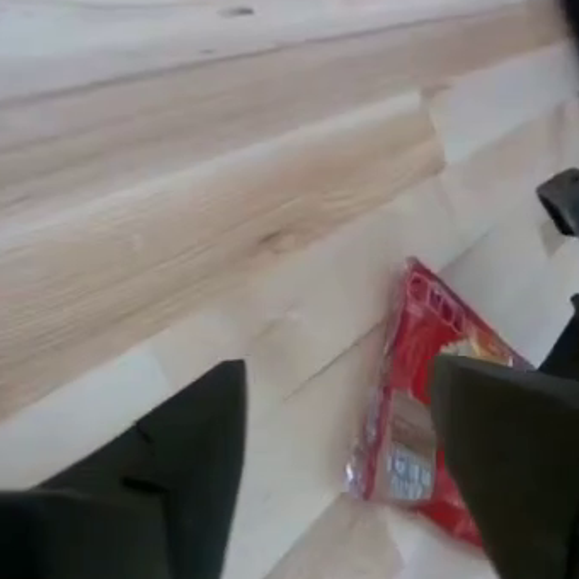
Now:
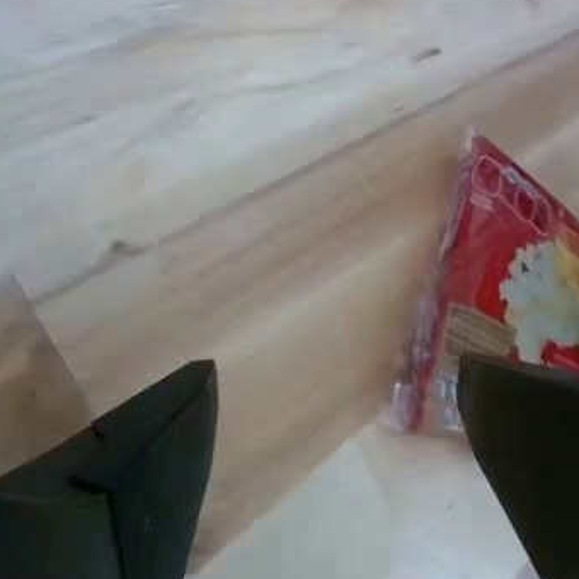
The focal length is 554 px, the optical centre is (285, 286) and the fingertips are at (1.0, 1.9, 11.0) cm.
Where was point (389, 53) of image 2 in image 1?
[199, 2]
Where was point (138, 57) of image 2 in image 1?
out of view
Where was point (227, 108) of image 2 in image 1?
[20, 11]
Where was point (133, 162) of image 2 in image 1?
out of view
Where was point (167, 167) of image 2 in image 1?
out of view
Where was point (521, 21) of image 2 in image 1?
[335, 5]
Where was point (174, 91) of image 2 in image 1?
out of view
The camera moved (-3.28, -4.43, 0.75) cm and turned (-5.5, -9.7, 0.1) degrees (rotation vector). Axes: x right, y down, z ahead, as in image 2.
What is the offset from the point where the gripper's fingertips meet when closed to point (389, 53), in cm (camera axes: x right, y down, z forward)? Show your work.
Match in image 1: (199, 2)
Lens distortion: small
With the camera's turn undone = (199, 2) rotated by (5.5, 9.7, -0.1) degrees = (291, -65)
Disparity in y = -65 - 53 = -118 px
Pixels from centre = -65 - 286 = -351 px
Depth = (focal length * move down - pixels from centre * move ahead) / disparity = (554 * (-4.43) - (-351) * 0.75) / (-118) = (-2454.22 - (-263.25)) / (-118) = -2190.97 / (-118) = 18.6 cm
Right of the camera = (x - centre x) * depth / focal length = (389 - 285) * 18.6 / 554 = 3.5 cm
Down from the camera = (y - centre y) * depth / focal length = (53 - 286) * 18.6 / 554 = -7.8 cm
From the fingertips = (right, down, depth) - fingertips = (3.5, -7.8, 18.6) - (1.0, 1.9, 11.0) = (2.5, -9.7, 7.6) cm
Between the fingers? no
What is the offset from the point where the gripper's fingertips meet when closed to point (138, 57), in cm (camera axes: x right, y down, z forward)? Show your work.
Match in image 1: out of view, so can't triangulate
Depth by eye: about 13.6 cm
Right of the camera = (x - centre x) * depth / focal length = (138 - 285) * 13.6 / 554 = -3.6 cm
Down from the camera = (y - centre y) * depth / focal length = (57 - 286) * 13.6 / 554 = -5.6 cm
From the fingertips = (right, down, depth) - fingertips = (-3.6, -5.6, 13.6) - (1.0, 1.9, 11.0) = (-4.6, -7.5, 2.6) cm
Between the fingers? no
